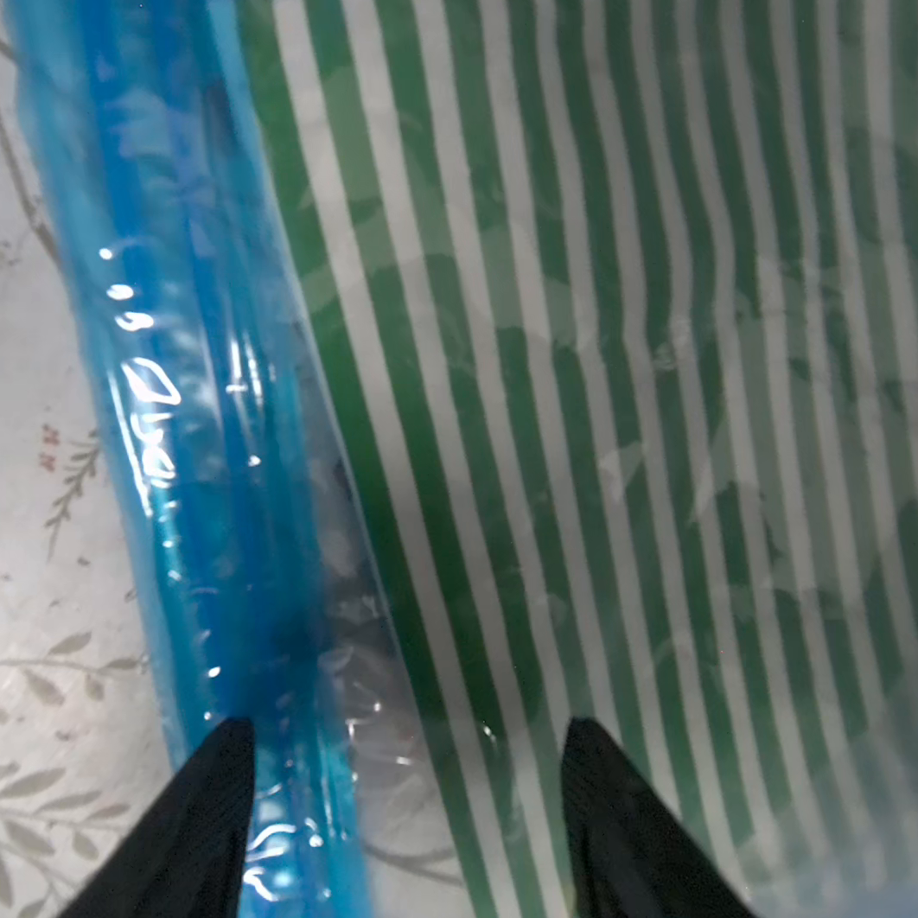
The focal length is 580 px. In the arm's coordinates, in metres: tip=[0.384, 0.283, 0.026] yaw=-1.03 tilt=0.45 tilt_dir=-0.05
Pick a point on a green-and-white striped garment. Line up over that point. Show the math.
Green-and-white striped garment: at (779, 228)
Spot straight below the gripper: (409, 724)
Offset right in the image ≈ 0.067 m
Offset up in the image ≈ 0.084 m
Image right, in the arm's axes = (cos(yaw), sin(yaw)) = (cos(-1.03), sin(-1.03)) = (0.515, -0.857)
Image up, in the arm's axes = (-sin(yaw), cos(yaw)) = (0.857, 0.515)
Move = offset right × image right + offset up × image up = 0.067 × (0.515, -0.857) + 0.084 × (0.857, 0.515) = (0.106, -0.014) m
New position = tip + move = (0.384, 0.283) + (0.106, -0.014) = (0.490, 0.269) m
Length of the move = √(0.106² + (-0.014)²) = 0.107 m
Lined up before moving (within 0.02 m)? 0.107 ≥ 0.02, so no
